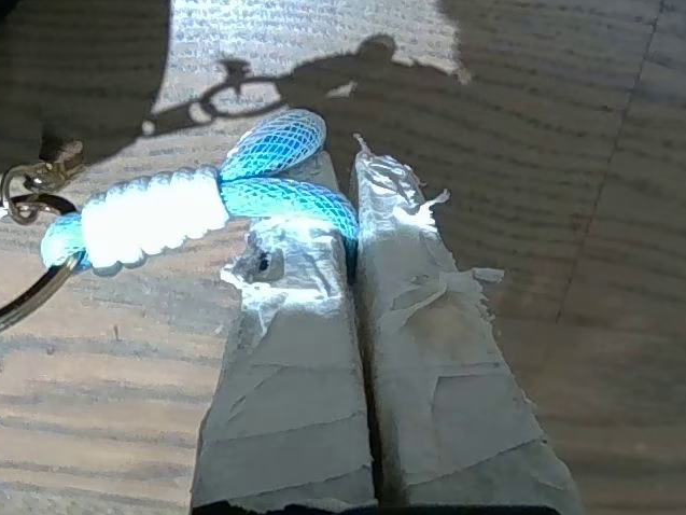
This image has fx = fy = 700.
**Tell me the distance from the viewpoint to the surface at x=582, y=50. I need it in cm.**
22.4cm.

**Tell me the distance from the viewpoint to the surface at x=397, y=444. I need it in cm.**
Its depth is about 7.6cm.

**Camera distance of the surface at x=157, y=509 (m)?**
I'd say 0.326m.

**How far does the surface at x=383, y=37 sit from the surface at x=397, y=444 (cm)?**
Just about 17.1cm.

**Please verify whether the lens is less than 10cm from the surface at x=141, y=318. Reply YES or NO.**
NO

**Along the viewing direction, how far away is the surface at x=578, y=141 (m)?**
Maybe 0.240m.

